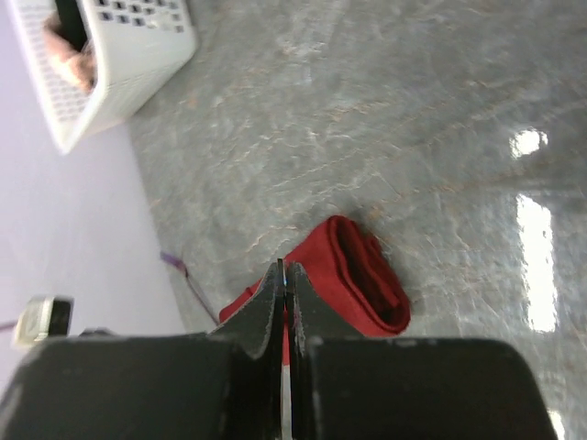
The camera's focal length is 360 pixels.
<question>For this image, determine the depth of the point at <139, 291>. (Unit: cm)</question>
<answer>69.4 centimeters</answer>
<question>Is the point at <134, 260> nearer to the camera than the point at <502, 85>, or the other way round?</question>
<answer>The point at <502, 85></answer>
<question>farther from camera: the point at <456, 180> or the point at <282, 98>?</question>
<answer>The point at <282, 98></answer>
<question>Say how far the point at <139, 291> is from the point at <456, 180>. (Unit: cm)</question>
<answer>65.1 centimeters</answer>
